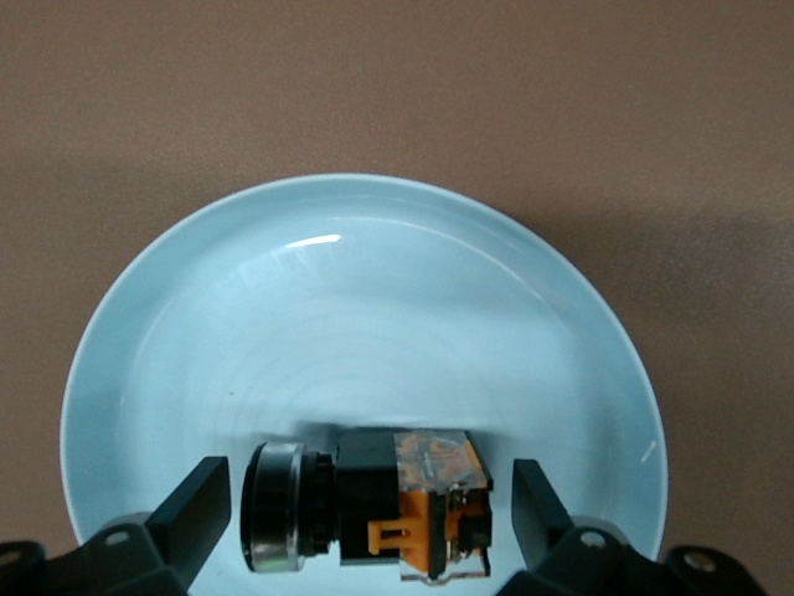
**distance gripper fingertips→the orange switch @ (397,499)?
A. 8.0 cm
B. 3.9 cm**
B.

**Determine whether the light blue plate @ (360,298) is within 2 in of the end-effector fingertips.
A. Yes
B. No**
B.

